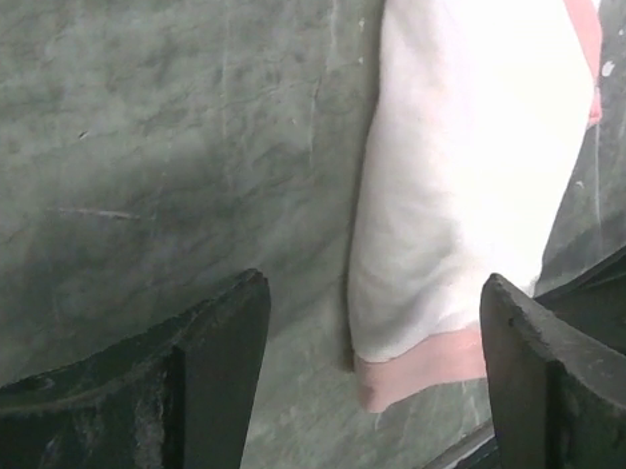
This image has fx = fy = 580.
to reach the garment at pixel (489,106) do the jaws go right?
A: Yes
B: No
Answer: A: Yes
Along the line the hand is pointing, how far ahead of the fingertips does the garment at pixel (489,106) lie?
A: 8.7 inches
B: 1.9 inches
C: 4.0 inches
D: 18.9 inches
Answer: B: 1.9 inches
